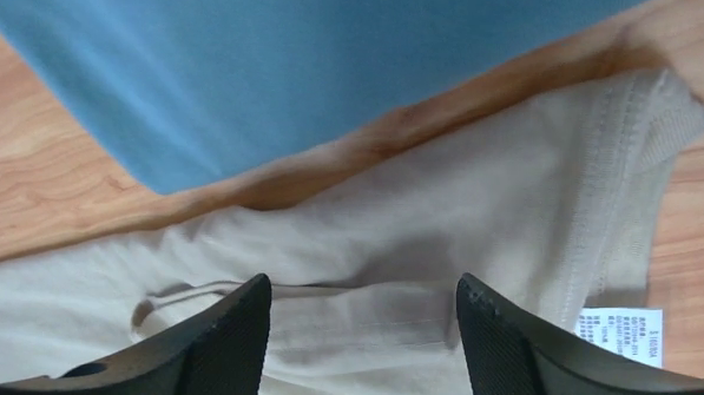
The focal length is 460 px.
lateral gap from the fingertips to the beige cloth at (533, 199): 2.2 inches to the right
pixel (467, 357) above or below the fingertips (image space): below
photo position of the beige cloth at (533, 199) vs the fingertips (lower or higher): higher
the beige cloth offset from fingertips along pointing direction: 0.8 inches
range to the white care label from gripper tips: 4.0 inches
